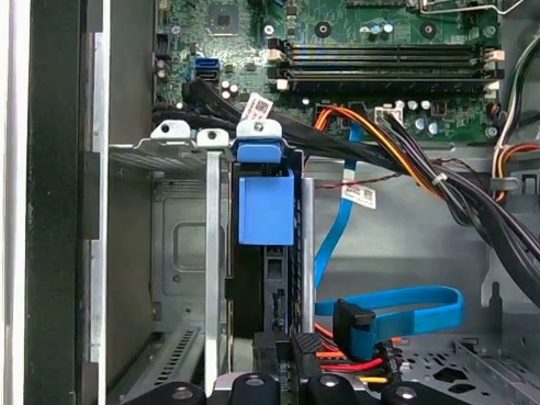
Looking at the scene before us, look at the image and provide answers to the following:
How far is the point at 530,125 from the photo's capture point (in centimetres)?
31.8

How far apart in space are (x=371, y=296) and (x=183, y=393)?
0.126m

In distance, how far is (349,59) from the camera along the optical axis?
30.2cm

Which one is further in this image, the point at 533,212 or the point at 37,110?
the point at 533,212

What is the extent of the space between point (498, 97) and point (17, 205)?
0.369 m

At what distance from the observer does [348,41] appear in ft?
1.016

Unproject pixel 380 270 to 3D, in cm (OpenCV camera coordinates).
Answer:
(8.3, 5.1, 33.1)

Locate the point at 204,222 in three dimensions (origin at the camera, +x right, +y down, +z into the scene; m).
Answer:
(-0.048, 0.014, 0.323)

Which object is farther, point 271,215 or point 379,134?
point 379,134

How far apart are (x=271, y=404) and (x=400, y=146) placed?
7.67 inches

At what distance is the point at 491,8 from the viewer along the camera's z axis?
0.974ft

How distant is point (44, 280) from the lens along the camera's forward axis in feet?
0.496

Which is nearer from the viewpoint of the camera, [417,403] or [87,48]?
[417,403]

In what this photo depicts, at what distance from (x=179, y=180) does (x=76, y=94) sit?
169 mm

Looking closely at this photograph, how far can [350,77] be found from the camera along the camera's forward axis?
0.292 metres

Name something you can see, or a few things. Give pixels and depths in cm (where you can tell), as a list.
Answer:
- disk (266, 211): 16.8 cm
- metal drive cage (177, 235): 32.3 cm
- blue data cable (420, 319)
- motherboard (369, 25): 30.9 cm

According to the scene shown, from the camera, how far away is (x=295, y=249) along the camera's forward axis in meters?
0.180

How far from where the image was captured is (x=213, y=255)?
17.1cm
